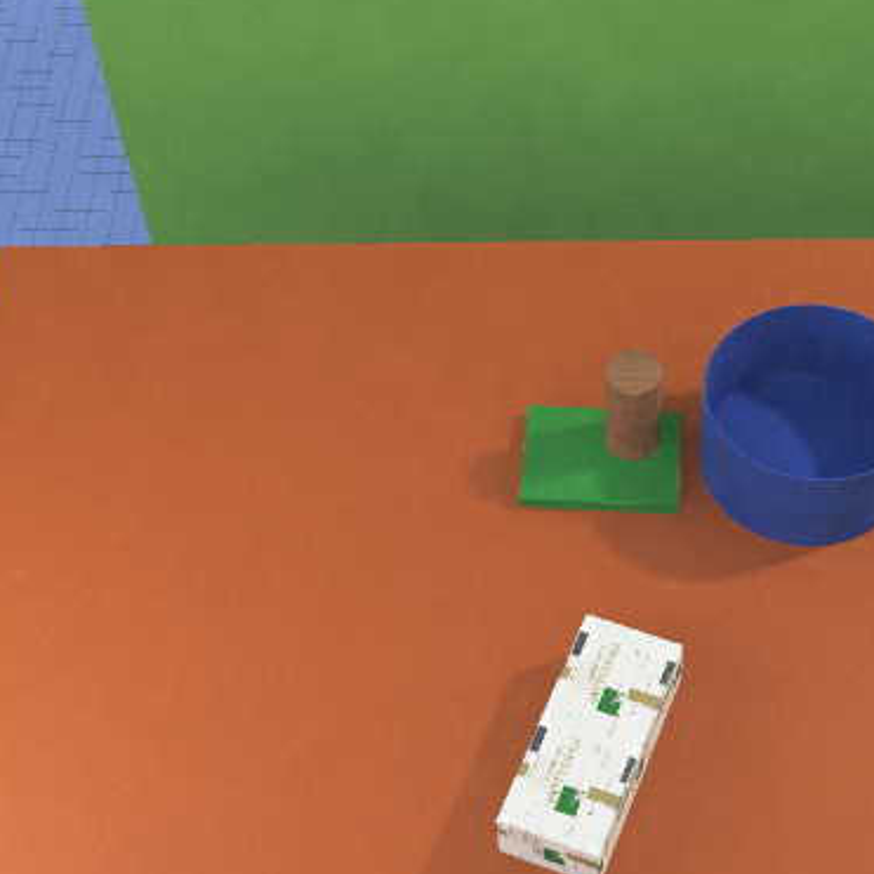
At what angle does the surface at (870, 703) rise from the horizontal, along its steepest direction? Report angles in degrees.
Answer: 0 deg
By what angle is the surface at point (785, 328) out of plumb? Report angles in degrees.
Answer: 0 deg
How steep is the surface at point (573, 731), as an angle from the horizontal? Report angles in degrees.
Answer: 0 deg
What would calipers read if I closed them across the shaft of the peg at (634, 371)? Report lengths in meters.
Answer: 0.033 m
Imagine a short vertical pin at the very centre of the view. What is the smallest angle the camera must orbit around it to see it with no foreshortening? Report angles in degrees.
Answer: 54 deg
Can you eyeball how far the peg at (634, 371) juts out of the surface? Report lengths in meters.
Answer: 0.065 m
